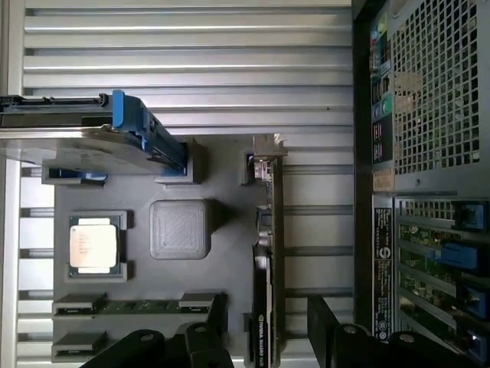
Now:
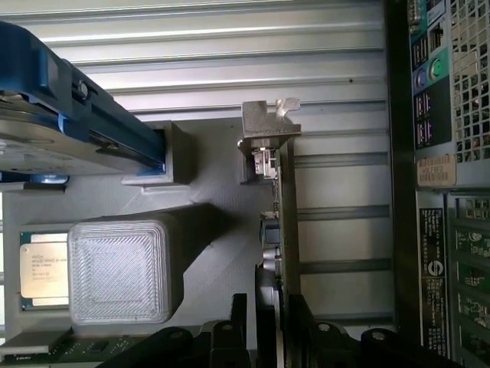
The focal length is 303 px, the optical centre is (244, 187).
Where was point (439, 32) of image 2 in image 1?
[388, 80]
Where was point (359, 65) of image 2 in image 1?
[334, 97]
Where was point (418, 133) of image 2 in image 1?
[374, 152]
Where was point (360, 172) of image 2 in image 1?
[331, 179]
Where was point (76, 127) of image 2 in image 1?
[148, 146]
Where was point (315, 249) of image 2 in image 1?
[295, 237]
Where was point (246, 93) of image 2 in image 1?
[246, 115]
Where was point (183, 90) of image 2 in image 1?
[198, 110]
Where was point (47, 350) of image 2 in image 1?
[90, 306]
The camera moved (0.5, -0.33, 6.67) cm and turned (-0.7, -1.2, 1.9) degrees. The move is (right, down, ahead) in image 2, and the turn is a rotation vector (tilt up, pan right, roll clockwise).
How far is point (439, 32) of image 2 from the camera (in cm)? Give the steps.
Match in image 1: (388, 80)
Lens distortion: small
With the camera's turn undone = (388, 80) rotated by (0.7, 1.2, -1.9) degrees = (393, 70)
Disparity in x = 393 - 439 = -46 px
Pixels from centre = 393 - 244 = 149 px
Depth = (focal length · move right - pixels from centre · move ahead) / disparity = (303 · 0.5 - 149 · 6.67) / (-46) = (151.5 - 993.83) / (-46) = -842.33 / (-46) = 18.3 cm
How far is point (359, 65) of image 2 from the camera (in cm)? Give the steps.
Match in image 1: (334, 97)
Lens distortion: small
With the camera's turn undone = (334, 97) rotated by (0.7, 1.2, -1.9) degrees = (338, 89)
Disparity in y = 89 - 65 = 24 px
Pixels from centre = 89 - 187 = -98 px
Depth = (focal length · move down - pixels from centre · move ahead) / disparity = (303 · (-0.33) - (-98) · 6.67) / 24 = (-99.99 - (-653.66)) / 24 = 553.67 / 24 = 23.1 cm
